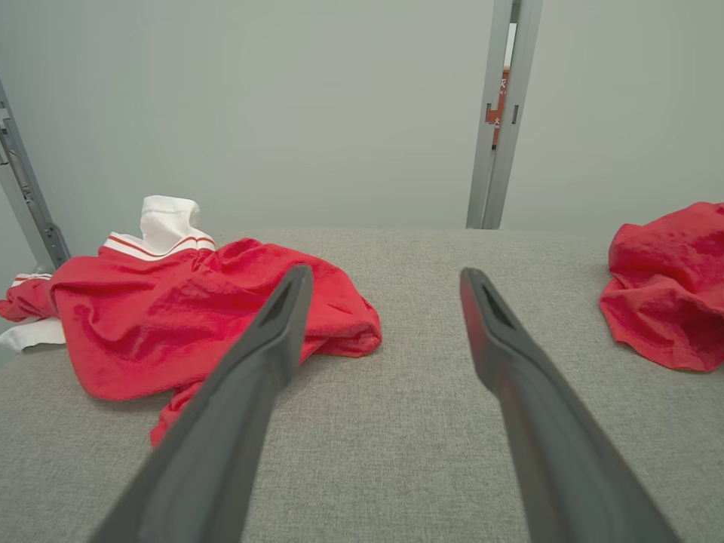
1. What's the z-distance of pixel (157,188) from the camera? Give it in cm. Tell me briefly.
In camera coordinates, pixel (157,188) has a depth of 80.0 centimeters.
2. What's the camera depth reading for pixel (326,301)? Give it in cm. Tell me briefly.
Pixel (326,301) lies at roughly 28.5 centimeters from the camera.
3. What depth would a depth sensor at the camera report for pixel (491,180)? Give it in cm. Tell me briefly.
The camera is separated from pixel (491,180) by 75.0 centimeters.
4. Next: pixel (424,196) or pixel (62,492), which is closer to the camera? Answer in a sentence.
Pixel (424,196) and pixel (62,492) differ in depth, and the closer of them is pixel (62,492).
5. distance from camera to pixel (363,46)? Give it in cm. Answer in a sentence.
The estimated depth of pixel (363,46) from the camera is 64.3 centimeters.
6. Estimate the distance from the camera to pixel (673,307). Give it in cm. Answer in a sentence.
The distance between the camera and pixel (673,307) comes out to 27.0 centimeters.
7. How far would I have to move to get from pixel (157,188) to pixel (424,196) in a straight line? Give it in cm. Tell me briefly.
Pixel (157,188) and pixel (424,196) sit about 58.2 centimeters from each other.
